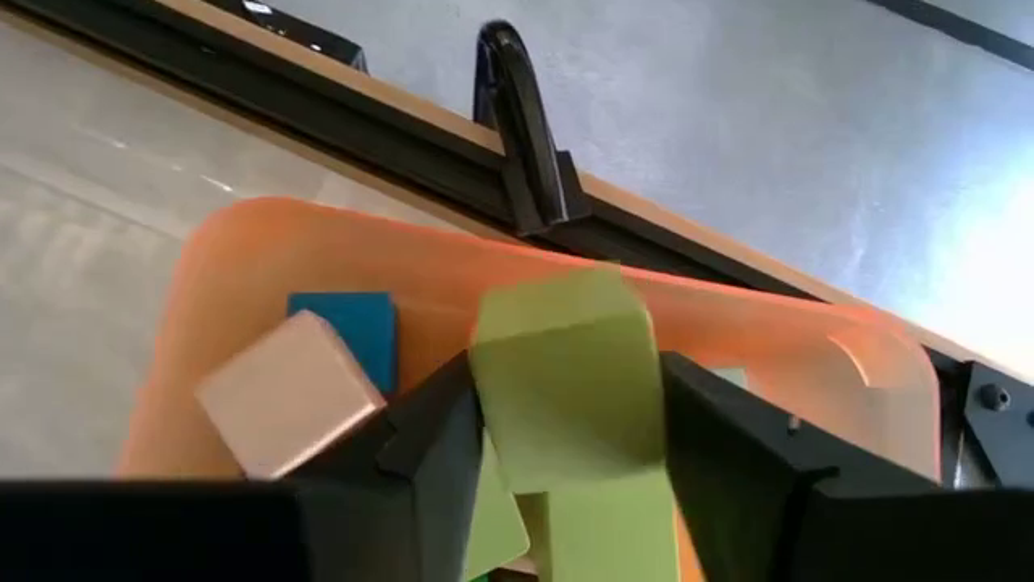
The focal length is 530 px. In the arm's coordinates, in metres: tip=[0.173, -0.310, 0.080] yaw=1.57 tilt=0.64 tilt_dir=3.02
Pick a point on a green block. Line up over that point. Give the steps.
Green block: pixel (566, 380)
Going straight down, the gripper lands at: (565, 377)
Offset right in the picture ≈ -0.003 m
Offset up in the picture ≈ -0.003 m
Picture right, in the arm's axes = (cos(yaw), sin(yaw)) = (cos(1.57), sin(1.57)) = (0.001, 1.000)
Picture up, in the arm's axes = (-sin(yaw), cos(yaw)) = (-1.000, 0.001)
Move = offset right × picture right + offset up × picture up = -0.003 × (0.001, 1.000) + (-0.003) × (-1.000, 0.001) = (0.003, -0.003) m
Goal = tip + move = (0.173, -0.310) + (0.003, -0.003) = (0.176, -0.313) m
Distance to move = √(0.003² + (-0.003)²) = 0.004 m
Already lined up (within 0.02 m)? 0.004 < 0.02, so yes
